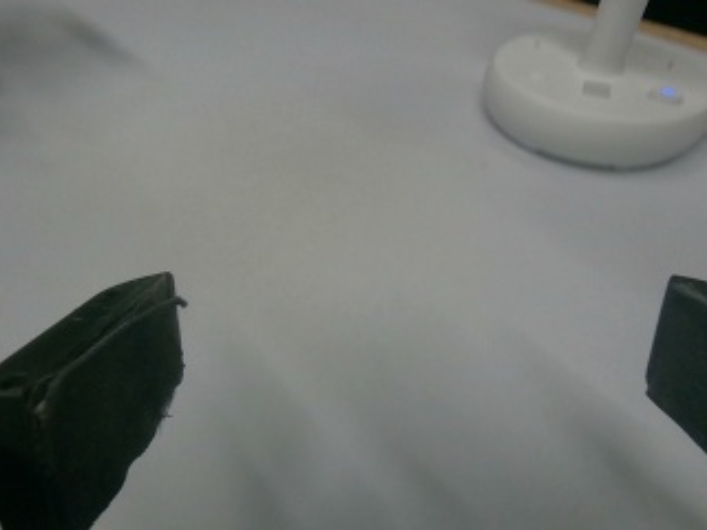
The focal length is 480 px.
- pixel (515,179) camera distance: 0.236 m
- viewer distance to pixel (233,76): 0.311 m
- pixel (286,206) depth estimate: 0.220 m
- depth reading for pixel (312,25): 0.374 m
